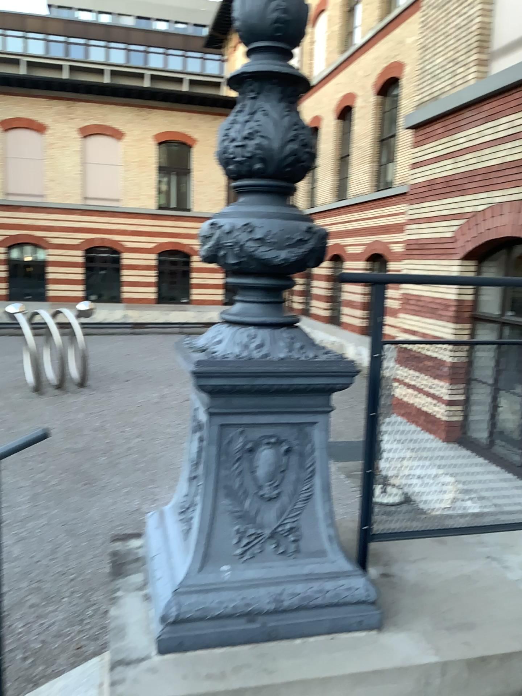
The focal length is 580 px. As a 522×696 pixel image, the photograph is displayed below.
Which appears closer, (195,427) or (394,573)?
(195,427)

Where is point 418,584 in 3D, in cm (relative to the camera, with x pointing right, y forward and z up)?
(52, 188, -80)

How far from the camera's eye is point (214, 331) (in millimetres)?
1642

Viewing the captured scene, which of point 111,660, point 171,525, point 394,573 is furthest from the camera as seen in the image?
point 394,573

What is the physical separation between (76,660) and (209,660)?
2.59ft

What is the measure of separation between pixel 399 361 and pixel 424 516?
56cm

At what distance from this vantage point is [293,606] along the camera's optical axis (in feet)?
5.18

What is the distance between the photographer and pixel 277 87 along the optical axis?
1.57 m

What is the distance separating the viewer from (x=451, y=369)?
1.93 meters

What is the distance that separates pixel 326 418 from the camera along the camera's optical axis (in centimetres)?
171

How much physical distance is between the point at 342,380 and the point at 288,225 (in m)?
0.45

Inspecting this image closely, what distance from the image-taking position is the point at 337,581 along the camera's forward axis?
1627mm

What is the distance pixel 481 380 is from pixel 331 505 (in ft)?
2.17

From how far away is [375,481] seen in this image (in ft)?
6.34

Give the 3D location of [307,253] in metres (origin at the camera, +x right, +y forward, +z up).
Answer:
(0.13, 1.62, 0.25)

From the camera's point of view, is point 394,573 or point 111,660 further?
point 394,573

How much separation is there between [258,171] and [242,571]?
110 cm

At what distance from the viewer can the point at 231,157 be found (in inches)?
63.5

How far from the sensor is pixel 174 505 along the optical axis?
1706 millimetres

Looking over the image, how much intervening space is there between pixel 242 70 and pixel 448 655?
171 centimetres

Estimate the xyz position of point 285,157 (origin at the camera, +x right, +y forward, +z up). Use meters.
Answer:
(0.07, 1.55, 0.49)

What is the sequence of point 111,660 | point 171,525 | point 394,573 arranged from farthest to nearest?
point 394,573 → point 171,525 → point 111,660
